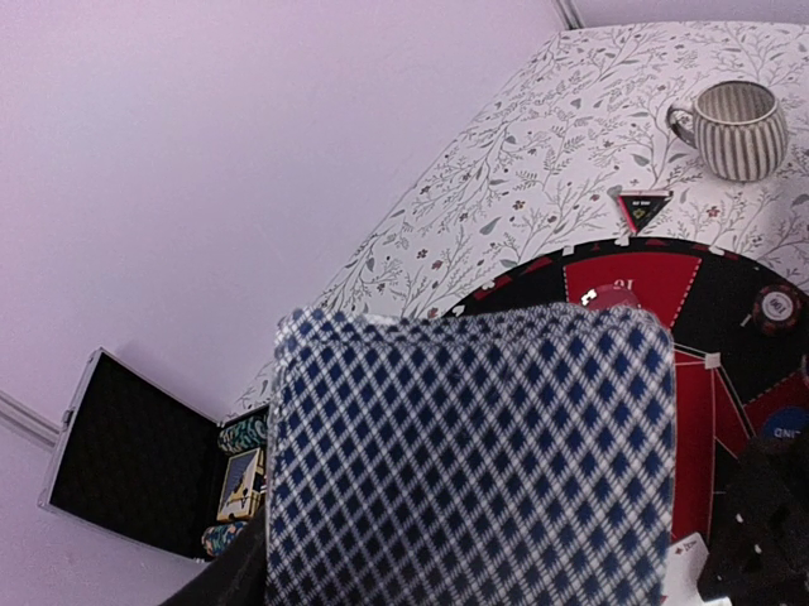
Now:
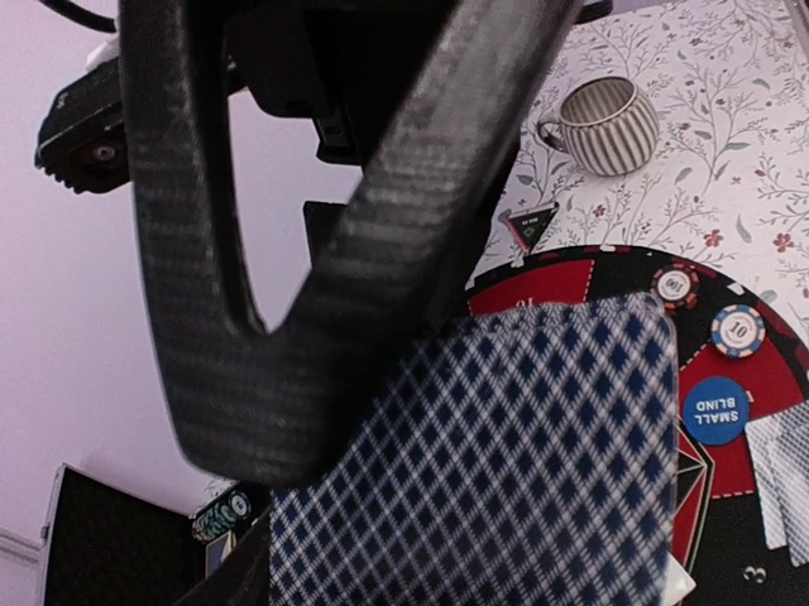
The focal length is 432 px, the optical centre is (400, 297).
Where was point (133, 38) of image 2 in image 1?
moved
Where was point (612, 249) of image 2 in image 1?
[721, 253]
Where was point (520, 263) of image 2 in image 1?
[624, 242]
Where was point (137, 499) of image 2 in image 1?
[168, 397]
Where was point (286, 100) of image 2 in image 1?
moved
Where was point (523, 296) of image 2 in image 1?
[624, 276]
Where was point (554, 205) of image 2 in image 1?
[668, 193]
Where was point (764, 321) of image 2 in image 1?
out of view
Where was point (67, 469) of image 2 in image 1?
[103, 354]
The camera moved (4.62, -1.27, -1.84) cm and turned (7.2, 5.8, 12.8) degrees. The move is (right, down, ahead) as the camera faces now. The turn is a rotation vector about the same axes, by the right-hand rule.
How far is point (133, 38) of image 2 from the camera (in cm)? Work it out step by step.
Same point in image 1: it moved, so can't triangulate
Depth ≈ 3.5 cm
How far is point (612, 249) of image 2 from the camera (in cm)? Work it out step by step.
Same point in image 1: (721, 253)
Lens distortion: too large to triangulate
Depth ≈ 35.7 cm
